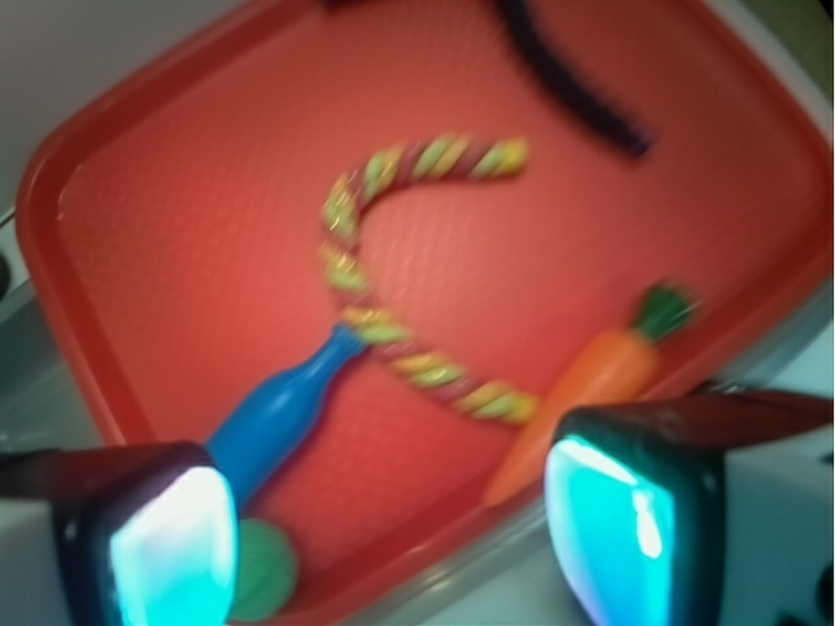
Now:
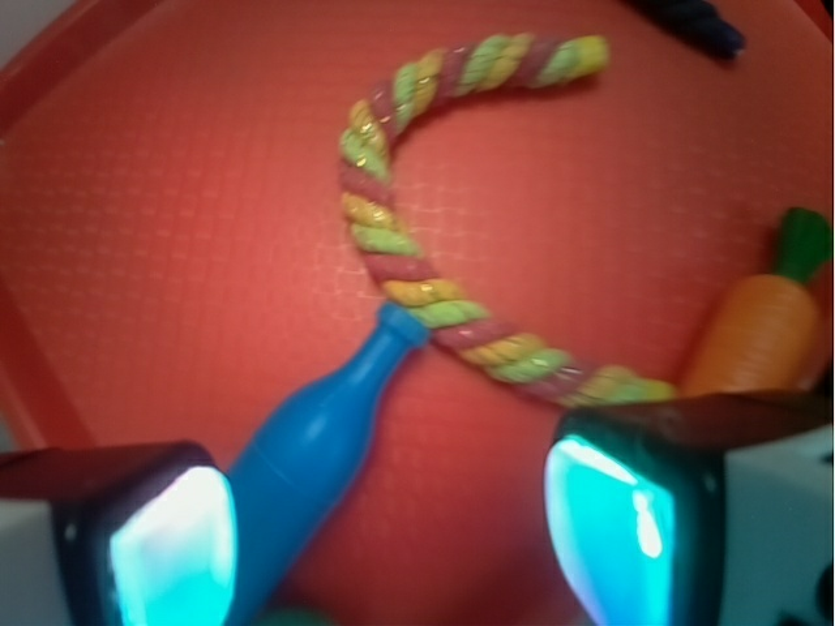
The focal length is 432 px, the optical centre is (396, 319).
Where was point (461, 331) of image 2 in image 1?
[390, 347]
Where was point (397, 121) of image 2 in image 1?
[364, 196]
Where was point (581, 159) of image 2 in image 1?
[498, 232]
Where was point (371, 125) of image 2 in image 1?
[345, 197]
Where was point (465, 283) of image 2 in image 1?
[399, 314]
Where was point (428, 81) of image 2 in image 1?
[390, 168]
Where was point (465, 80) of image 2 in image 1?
[416, 170]
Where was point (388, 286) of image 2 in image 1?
[344, 310]
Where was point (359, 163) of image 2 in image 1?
[333, 224]
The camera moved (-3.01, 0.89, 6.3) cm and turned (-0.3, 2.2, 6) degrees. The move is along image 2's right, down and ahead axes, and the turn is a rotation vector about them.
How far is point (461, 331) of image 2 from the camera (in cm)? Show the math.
Match in image 1: (390, 347)
Lens distortion: small
Corrected for the turn = (390, 347) rotated by (0.3, -2.2, -6) degrees = (376, 346)
Disparity in x = 376 − 461 = -85 px
Pixels from centre = 376 − 396 = -20 px
Depth = (focal length × move right − pixels from centre × move ahead) ÷ disparity = (432 × (-3.01) − (-20) × 6.3) ÷ (-85) = (-1300.32 − (-126)) ÷ (-85) = -1174.32 ÷ (-85) = 13.8 cm
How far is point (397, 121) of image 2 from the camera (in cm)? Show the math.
Match in image 1: (364, 196)
Lens distortion: small
Corrected for the turn = (364, 196) rotated by (0.3, -2.2, -6) degrees = (334, 198)
Disparity in y = 198 − 121 = 77 px
Pixels from centre = 198 − 319 = -121 px
Depth = (focal length × move down − pixels from centre × move ahead) ÷ disparity = (432 × 0.89 − (-121) × 6.3) ÷ 77 = (384.48 − (-762.3)) ÷ 77 = 1146.78 ÷ 77 = 14.9 cm
